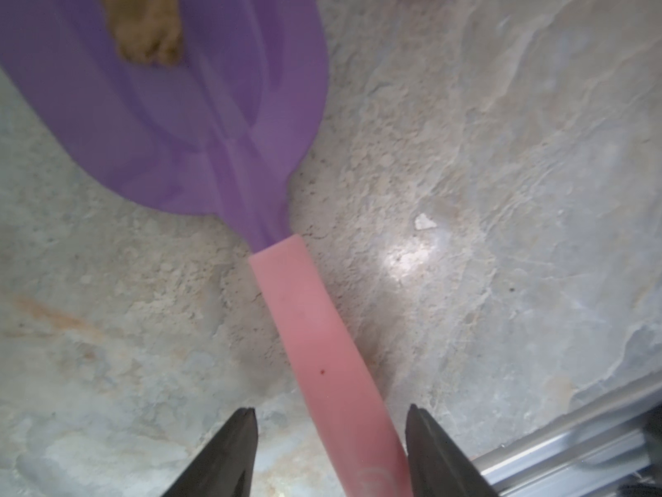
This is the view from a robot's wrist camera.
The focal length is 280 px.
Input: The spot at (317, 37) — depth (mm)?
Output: 77
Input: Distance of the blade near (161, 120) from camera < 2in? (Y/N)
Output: N
